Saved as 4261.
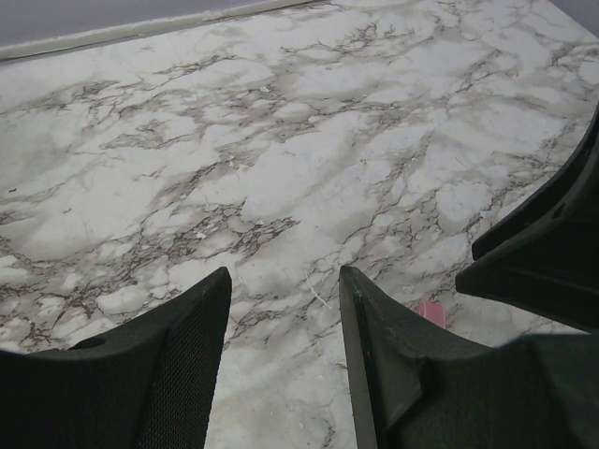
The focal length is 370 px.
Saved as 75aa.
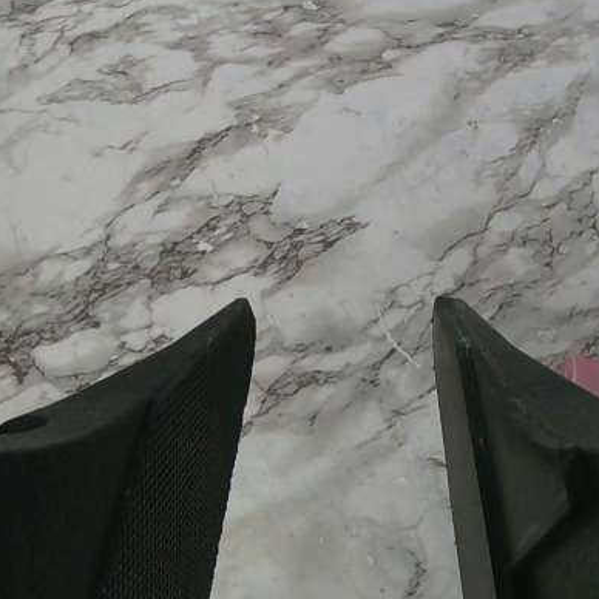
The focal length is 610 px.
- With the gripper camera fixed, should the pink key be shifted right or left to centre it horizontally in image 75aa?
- left
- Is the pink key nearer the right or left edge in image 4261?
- right
